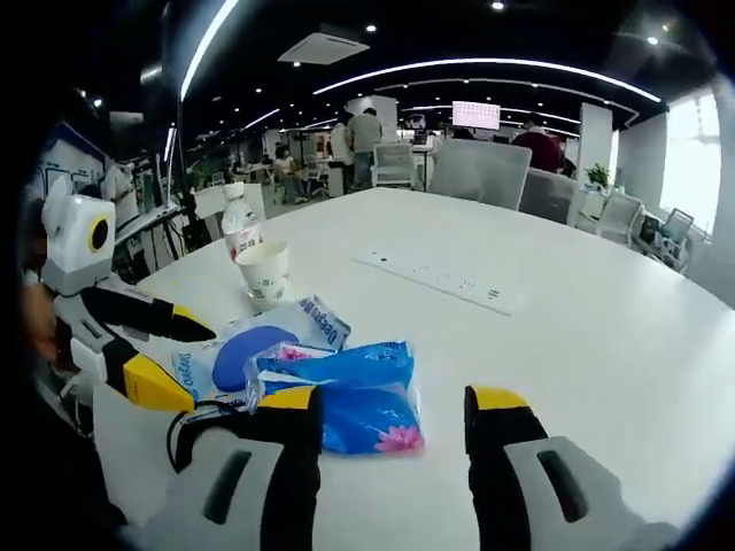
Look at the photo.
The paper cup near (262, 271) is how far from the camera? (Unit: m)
0.284 meters.

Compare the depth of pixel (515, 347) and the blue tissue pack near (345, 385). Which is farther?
Pixel (515, 347).

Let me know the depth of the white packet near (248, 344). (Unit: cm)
25.6 centimeters.

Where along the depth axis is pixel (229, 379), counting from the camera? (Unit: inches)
8.3 inches.

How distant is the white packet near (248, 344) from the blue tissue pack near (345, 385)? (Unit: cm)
15.5 centimeters.

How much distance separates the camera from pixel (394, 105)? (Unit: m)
4.572 meters.

